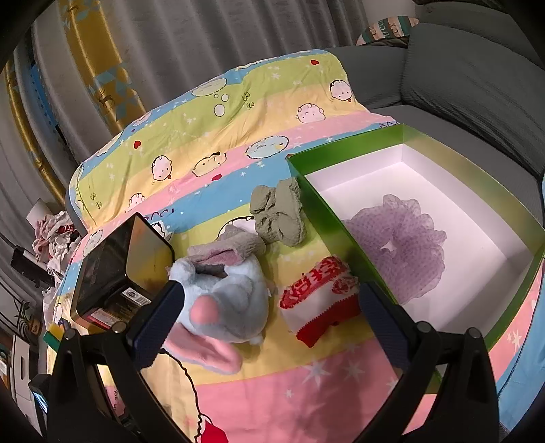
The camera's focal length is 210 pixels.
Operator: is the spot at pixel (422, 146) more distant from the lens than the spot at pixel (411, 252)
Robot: Yes.
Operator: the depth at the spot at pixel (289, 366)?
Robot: 0.151 meters.
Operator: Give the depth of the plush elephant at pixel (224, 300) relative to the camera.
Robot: 0.147 meters.
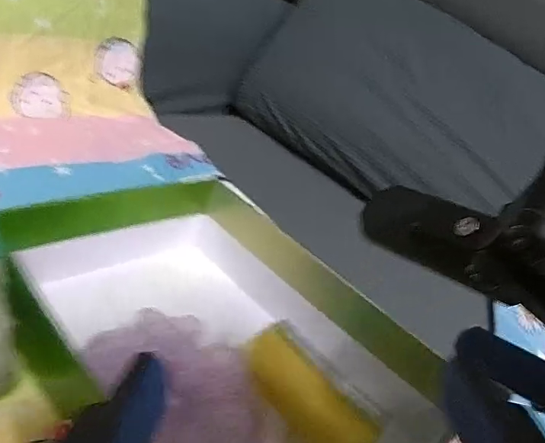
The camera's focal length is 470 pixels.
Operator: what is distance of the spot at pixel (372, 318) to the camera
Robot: 0.319 meters.
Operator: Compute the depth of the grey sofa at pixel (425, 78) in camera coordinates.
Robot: 0.685 meters.
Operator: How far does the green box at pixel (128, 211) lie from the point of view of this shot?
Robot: 0.341 meters.
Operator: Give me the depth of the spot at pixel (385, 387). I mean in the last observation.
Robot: 0.319 meters.
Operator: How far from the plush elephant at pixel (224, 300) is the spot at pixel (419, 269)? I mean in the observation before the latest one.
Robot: 0.160 meters.
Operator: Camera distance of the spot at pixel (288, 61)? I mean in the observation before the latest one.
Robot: 0.464 meters.
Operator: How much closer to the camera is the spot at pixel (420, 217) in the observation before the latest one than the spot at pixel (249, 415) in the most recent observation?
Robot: 0.080 meters.
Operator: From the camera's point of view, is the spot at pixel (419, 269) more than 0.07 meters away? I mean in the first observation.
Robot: Yes.
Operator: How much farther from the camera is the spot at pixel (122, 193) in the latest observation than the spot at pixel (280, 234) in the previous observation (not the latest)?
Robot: 0.108 meters.
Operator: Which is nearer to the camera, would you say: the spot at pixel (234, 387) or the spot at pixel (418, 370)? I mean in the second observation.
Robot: The spot at pixel (234, 387).
